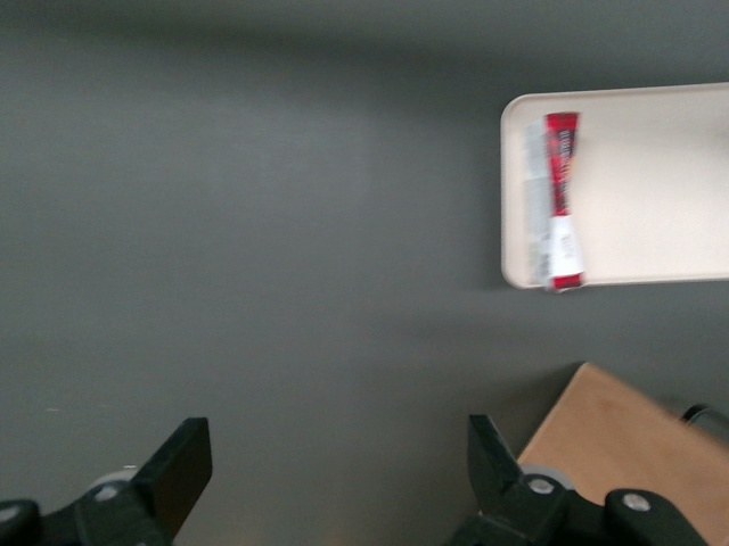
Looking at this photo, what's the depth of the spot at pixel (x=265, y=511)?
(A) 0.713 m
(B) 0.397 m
A
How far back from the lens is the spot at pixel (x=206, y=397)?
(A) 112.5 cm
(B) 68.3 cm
B
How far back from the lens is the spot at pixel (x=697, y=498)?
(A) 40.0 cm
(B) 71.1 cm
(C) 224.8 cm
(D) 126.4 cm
A
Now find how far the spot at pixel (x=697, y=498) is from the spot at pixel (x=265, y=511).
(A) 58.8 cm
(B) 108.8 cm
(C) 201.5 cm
A
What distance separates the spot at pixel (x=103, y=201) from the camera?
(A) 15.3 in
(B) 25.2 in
B
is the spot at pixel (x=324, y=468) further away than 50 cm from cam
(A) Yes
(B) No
A
